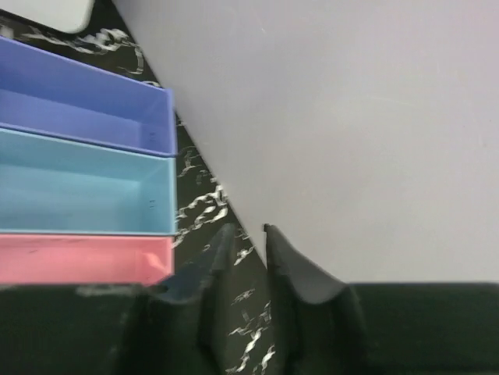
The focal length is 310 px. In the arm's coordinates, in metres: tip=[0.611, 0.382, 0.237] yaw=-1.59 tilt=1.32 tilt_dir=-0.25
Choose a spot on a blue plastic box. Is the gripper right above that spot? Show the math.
Blue plastic box: pixel (54, 95)
Spot straight below the gripper: (107, 268)
Error right in the picture ≈ -0.078 m
Error up in the picture ≈ 0.158 m
Picture right, in the arm's axes = (cos(yaw), sin(yaw)) = (cos(-1.59), sin(-1.59)) = (-0.019, -1.000)
Picture up, in the arm's axes = (-sin(yaw), cos(yaw)) = (1.000, -0.019)
Move = error right × picture right + error up × picture up = -0.078 × (-0.019, -1.000) + 0.158 × (1.000, -0.019) = (0.159, 0.075) m
Target = tip + move = (0.611, 0.382) + (0.159, 0.075) = (0.770, 0.457) m
Distance to move = √(0.159² + 0.075²) = 0.176 m
Lined up (within 0.02 m)? 0.176 ≥ 0.02, so no
